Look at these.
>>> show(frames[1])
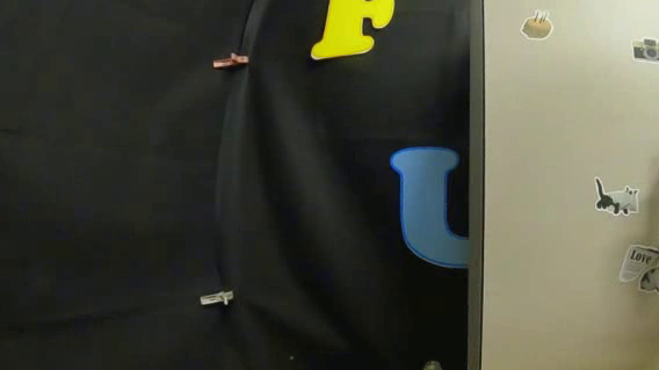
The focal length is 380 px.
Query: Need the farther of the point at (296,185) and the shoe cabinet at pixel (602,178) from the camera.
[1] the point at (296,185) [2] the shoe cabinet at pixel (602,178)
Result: 1
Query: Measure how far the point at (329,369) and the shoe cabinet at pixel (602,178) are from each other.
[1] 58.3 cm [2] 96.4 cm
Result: 2
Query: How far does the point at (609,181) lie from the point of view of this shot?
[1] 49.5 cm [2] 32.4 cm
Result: 2
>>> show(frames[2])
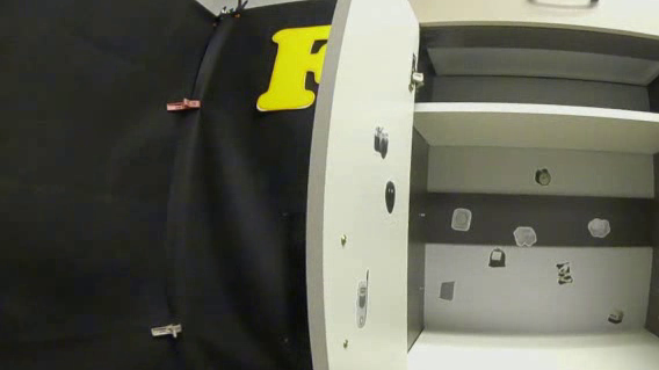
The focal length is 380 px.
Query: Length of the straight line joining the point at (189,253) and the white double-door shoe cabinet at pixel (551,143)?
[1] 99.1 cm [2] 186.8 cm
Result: 1
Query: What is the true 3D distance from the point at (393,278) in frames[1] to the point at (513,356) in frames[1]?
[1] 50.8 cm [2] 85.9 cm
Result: 1
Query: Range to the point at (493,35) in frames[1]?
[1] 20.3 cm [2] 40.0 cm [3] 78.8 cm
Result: 2
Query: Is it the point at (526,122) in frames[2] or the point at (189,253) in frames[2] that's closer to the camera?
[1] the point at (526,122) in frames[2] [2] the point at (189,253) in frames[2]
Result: 1
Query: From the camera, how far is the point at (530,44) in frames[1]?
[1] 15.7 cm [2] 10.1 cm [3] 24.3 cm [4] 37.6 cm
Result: 4
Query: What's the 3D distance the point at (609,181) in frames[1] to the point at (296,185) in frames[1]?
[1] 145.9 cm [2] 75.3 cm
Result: 2
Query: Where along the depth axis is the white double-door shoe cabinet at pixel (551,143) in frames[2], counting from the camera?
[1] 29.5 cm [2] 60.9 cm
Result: 2
